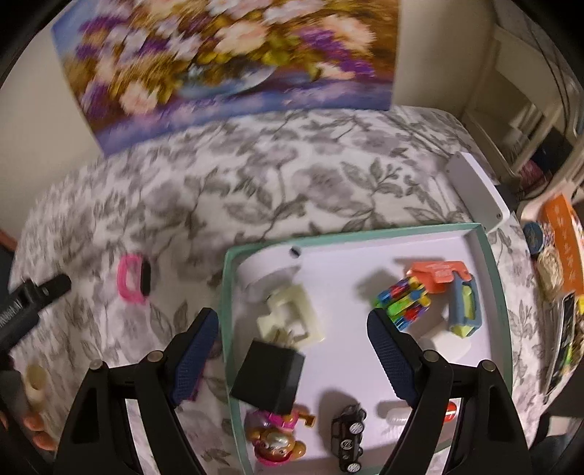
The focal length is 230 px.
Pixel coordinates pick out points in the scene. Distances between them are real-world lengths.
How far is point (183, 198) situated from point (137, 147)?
22.8 centimetres

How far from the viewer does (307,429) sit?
15.9 centimetres

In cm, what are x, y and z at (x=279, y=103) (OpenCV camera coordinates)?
(-1.9, -24.3, 31.4)

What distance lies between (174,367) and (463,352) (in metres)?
0.227

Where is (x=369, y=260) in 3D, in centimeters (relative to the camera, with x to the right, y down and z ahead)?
(8.0, 1.0, 21.8)

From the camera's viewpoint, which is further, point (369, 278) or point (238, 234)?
point (238, 234)

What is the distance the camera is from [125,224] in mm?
256

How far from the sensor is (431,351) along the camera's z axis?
0.229ft

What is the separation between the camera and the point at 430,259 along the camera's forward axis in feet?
0.702

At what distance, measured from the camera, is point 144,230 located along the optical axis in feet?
0.822

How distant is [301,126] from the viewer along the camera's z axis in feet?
1.006

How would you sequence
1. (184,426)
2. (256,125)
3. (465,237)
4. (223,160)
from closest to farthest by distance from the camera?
(184,426) < (465,237) < (223,160) < (256,125)

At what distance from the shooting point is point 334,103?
0.314m

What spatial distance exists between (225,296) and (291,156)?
0.651ft

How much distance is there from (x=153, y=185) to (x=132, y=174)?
0.079m

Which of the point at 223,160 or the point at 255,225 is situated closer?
the point at 255,225

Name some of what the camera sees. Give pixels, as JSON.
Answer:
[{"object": "green-rimmed tray", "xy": [497, 277]}]

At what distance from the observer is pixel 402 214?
0.787 ft
